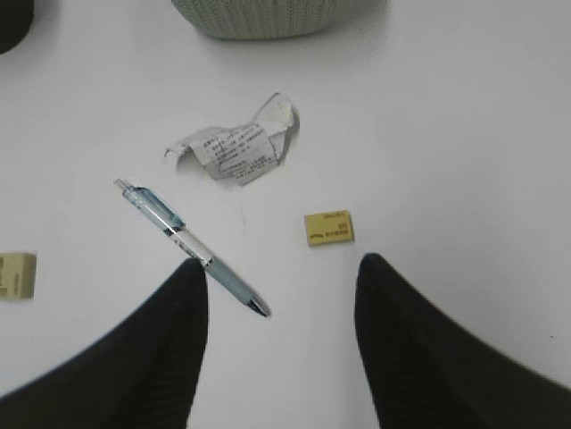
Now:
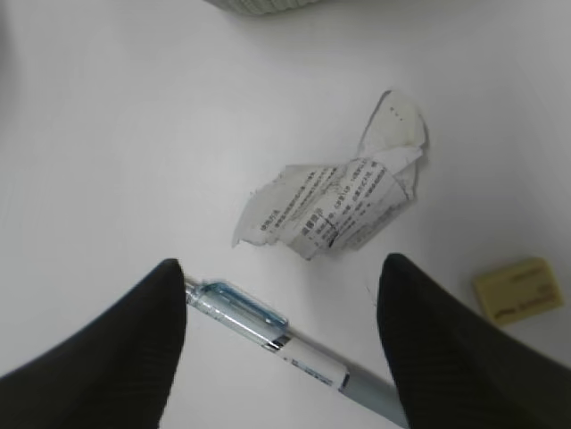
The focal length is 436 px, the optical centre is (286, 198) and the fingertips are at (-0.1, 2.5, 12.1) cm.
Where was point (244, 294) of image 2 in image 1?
[161, 200]
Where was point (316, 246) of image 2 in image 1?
[210, 158]
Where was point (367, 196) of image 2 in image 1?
[247, 140]
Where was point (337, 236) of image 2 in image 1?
[225, 158]
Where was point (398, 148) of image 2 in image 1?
[274, 122]
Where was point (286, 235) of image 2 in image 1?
[194, 144]
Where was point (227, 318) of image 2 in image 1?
[146, 207]
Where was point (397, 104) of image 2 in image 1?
[282, 101]
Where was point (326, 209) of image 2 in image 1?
[220, 138]
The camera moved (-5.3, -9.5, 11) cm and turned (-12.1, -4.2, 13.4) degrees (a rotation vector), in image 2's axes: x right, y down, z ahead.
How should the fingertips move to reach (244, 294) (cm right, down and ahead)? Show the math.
Match in image 1: (161, 200)
Lens distortion: small
Corrected for the turn = (161, 200) rotated by (12.1, 4.2, -13.4) degrees = (186, 134)
Shift in y = 134 - 294 = -160 px
Pixels from centre = 134 - 198 = -64 px
Depth = (focal length * move down - pixels from centre * move ahead) / shift = (436 * (-9.5) - (-64) * 11) / (-160) = (-4142 - (-704)) / (-160) = -3438 / (-160) = 21.5 cm
Right of the camera = (x - centre x) * depth / focal length = (244 - 286) * 21.5 / 436 = -2.1 cm
Down from the camera = (y - centre y) * depth / focal length = (294 - 198) * 21.5 / 436 = 4.7 cm
From the fingertips = (right, down, depth) - fingertips = (-2.1, 4.7, 21.5) - (-0.1, 2.5, 12.1) = (-2.0, 2.2, 9.4) cm
Is that point where the fingertips would close? no
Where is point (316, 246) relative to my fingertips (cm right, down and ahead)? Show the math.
Match in image 1: (210, 158)
Lens distortion: small
Corrected for the turn = (210, 158) rotated by (12.1, 4.2, -13.4) degrees = (222, 80)
Shift in y = 80 - 246 = -166 px
Pixels from centre = 80 - 198 = -118 px
Depth = (focal length * move down - pixels from centre * move ahead) / shift = (436 * (-9.5) - (-118) * 11) / (-166) = (-4142 - (-1298)) / (-166) = -2844 / (-166) = 17.1 cm
Right of the camera = (x - centre x) * depth / focal length = (316 - 286) * 17.1 / 436 = 1.2 cm
Down from the camera = (y - centre y) * depth / focal length = (246 - 198) * 17.1 / 436 = 1.9 cm
From the fingertips = (right, down, depth) - fingertips = (1.2, 1.9, 17.1) - (-0.1, 2.5, 12.1) = (1.3, -0.6, 5.0) cm
Is that point where the fingertips would close? no
